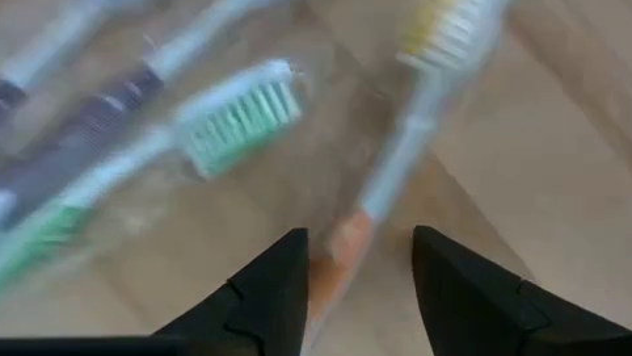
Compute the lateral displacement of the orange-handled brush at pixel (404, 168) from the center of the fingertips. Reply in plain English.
Around 0.008m right.

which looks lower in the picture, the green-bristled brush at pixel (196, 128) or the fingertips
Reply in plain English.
The fingertips are lower in the picture.

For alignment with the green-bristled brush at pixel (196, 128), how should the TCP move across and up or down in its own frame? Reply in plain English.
Move the gripper 0.043m left and 0.031m up.

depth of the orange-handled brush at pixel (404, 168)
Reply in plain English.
I'd estimate 0.105m.

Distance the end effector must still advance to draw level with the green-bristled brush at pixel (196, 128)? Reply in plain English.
The green-bristled brush at pixel (196, 128): 0.006m.

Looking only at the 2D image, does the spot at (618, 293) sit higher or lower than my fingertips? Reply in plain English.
In the 2D image, the spot at (618, 293) appears lower than the fingertips.

